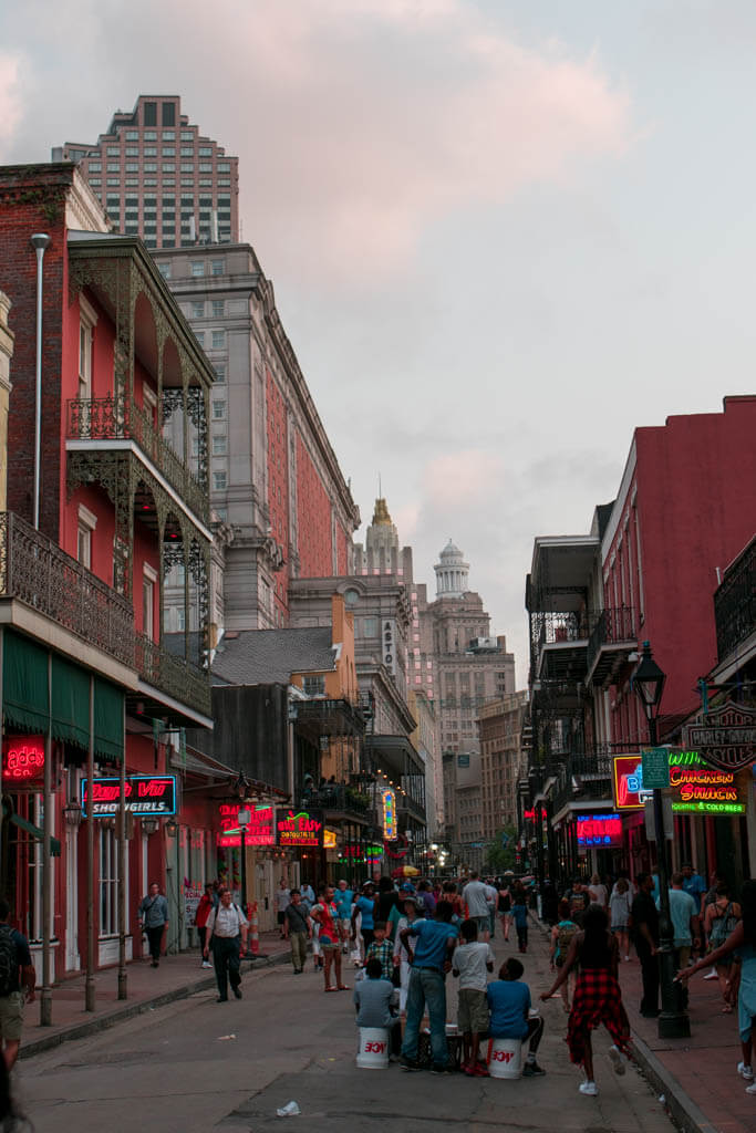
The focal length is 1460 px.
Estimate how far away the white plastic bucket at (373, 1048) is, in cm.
1291.4
